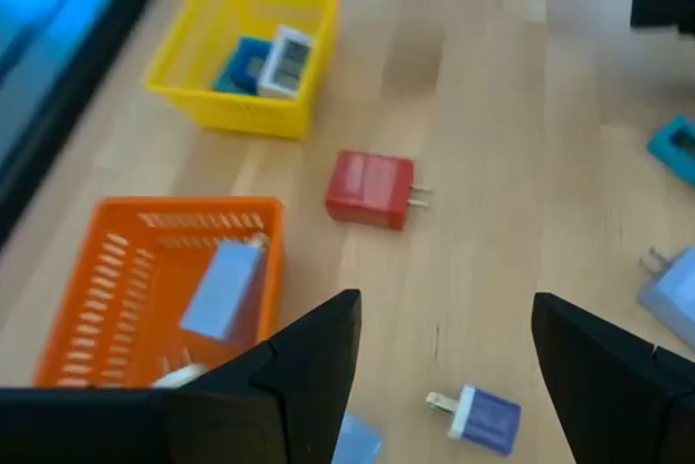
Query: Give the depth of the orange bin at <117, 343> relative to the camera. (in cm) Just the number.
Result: 25.1
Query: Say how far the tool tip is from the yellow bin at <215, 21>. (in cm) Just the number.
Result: 36.1
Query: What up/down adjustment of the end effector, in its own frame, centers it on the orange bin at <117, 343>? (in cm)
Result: 9.2 down
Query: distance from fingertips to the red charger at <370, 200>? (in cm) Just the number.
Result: 18.4
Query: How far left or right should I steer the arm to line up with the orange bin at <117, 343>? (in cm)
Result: 18.7 to the left
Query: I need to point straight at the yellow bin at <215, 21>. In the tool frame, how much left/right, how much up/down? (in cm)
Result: 17.5 to the left, 10.8 up
